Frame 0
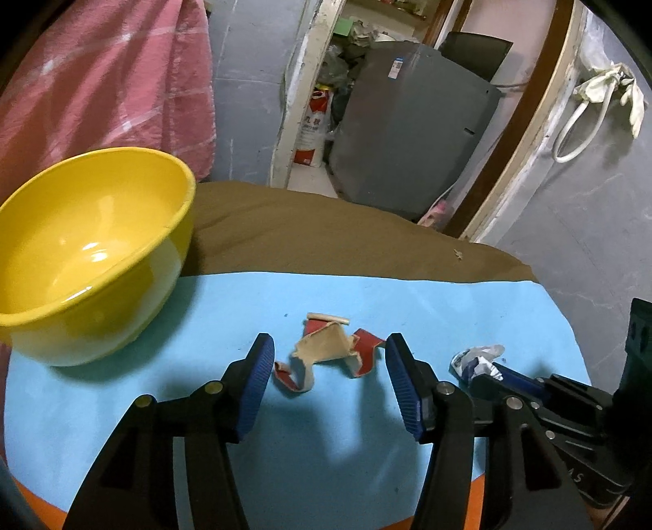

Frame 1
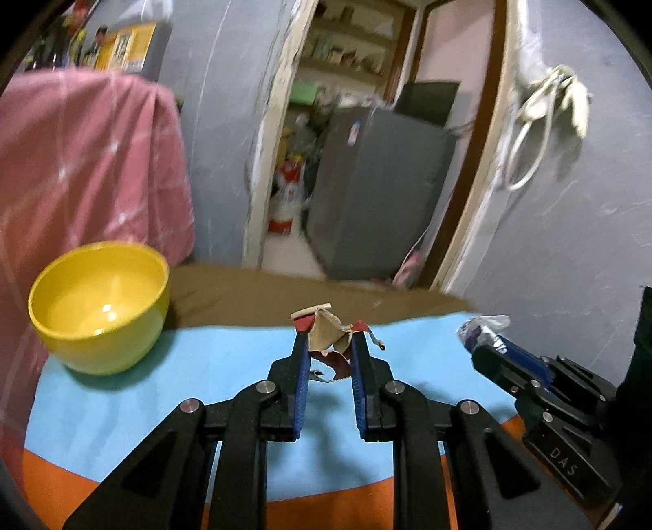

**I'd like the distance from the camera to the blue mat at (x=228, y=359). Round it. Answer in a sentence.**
Measured from the camera, the blue mat at (x=228, y=359) is 19 cm away.

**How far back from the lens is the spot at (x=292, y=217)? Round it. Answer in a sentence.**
The camera sees the spot at (x=292, y=217) at a depth of 157 cm.

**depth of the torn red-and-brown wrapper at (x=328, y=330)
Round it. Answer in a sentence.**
The torn red-and-brown wrapper at (x=328, y=330) has a depth from the camera of 12 cm.

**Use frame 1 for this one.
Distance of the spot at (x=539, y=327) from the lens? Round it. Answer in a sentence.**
The distance from the camera to the spot at (x=539, y=327) is 58 cm.

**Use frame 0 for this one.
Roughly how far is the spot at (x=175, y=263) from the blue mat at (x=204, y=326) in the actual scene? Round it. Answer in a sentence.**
A straight line from the spot at (x=175, y=263) to the blue mat at (x=204, y=326) would be 4 cm long.

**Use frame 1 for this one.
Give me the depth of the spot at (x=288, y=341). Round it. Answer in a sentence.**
From where the picture was taken, the spot at (x=288, y=341) is about 22 cm away.

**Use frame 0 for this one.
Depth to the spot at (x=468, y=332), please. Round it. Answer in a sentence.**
Along the camera's viewing axis, the spot at (x=468, y=332) is 17 cm out.

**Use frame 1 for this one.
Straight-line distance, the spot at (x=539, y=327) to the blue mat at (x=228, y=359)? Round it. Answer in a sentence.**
Going straight from the spot at (x=539, y=327) to the blue mat at (x=228, y=359) covers 87 cm.

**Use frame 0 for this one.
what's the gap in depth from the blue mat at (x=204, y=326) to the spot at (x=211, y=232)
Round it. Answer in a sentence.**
Measured from the camera, the spot at (x=211, y=232) sits behind the blue mat at (x=204, y=326) by 4 cm.

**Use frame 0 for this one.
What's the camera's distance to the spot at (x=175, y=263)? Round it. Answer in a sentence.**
The spot at (x=175, y=263) has a depth from the camera of 9 cm.

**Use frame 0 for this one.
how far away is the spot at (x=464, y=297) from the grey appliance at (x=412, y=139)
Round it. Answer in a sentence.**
As the crow flies, the grey appliance at (x=412, y=139) to the spot at (x=464, y=297) is 93 cm.

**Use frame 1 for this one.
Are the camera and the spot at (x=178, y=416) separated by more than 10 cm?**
No.

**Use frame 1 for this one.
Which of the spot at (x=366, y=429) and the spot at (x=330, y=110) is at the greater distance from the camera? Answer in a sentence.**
Between the spot at (x=366, y=429) and the spot at (x=330, y=110), the one lying at greater depth is the spot at (x=330, y=110).

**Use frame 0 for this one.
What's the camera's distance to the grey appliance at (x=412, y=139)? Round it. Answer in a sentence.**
The range from the camera to the grey appliance at (x=412, y=139) is 88 cm.

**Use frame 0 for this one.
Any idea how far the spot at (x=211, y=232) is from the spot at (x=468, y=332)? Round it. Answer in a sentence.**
The distance separating the spot at (x=211, y=232) and the spot at (x=468, y=332) is roughly 20 cm.

